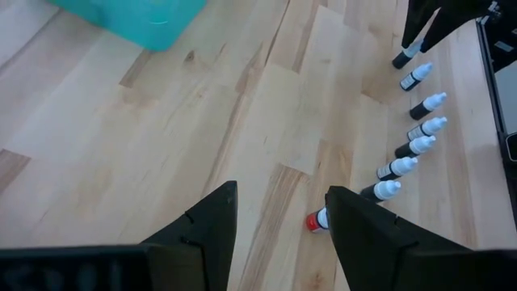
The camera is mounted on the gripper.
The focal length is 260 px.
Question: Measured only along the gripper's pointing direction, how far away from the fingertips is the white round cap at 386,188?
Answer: 4.9 inches.

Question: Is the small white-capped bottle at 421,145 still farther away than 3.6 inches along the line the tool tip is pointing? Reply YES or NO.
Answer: YES.

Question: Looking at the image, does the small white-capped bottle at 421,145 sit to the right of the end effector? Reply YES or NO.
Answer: YES.

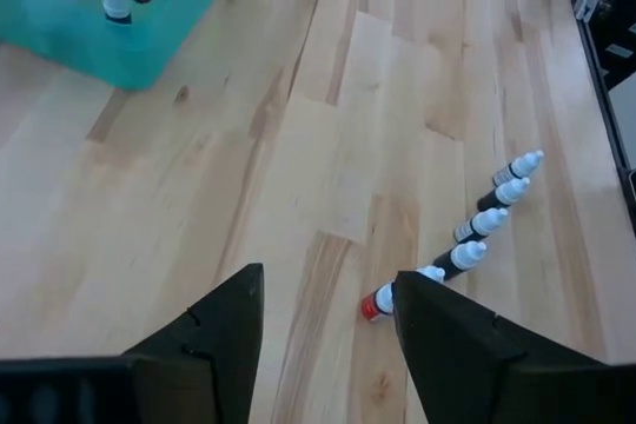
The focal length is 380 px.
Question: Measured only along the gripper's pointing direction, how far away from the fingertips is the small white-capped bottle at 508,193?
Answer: 7.8 inches.

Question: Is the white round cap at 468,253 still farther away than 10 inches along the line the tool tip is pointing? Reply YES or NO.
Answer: NO.

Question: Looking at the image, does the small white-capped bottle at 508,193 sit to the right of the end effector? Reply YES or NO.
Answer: YES.

